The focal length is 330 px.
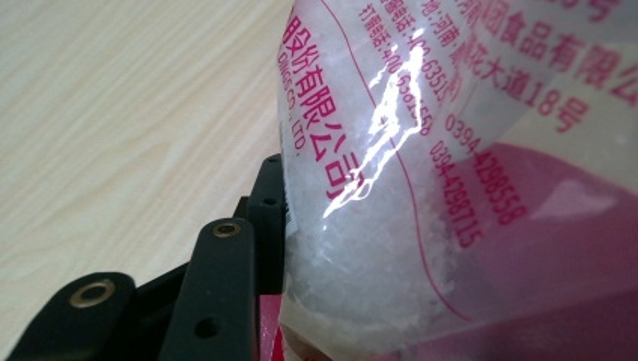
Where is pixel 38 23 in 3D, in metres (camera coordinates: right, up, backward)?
(-0.198, 0.111, -0.229)

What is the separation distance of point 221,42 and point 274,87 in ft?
0.172

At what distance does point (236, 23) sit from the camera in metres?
0.201

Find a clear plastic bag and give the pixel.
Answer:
[452, 151]

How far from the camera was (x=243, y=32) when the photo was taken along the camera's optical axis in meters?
0.197

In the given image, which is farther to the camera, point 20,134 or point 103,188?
point 20,134

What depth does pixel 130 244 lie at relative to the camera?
0.145 m

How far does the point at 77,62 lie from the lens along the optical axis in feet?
0.673

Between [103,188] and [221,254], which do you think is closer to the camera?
[221,254]

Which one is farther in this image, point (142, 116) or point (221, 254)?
point (142, 116)

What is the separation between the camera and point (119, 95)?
0.187 metres

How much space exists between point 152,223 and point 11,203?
8.1cm

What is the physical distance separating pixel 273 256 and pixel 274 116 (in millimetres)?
102

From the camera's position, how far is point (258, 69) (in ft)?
0.595

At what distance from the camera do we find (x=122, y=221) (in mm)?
150

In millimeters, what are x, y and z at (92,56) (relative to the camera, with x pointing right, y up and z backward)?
(-144, 79, -206)

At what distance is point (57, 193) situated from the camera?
0.533ft

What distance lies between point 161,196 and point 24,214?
0.071 m
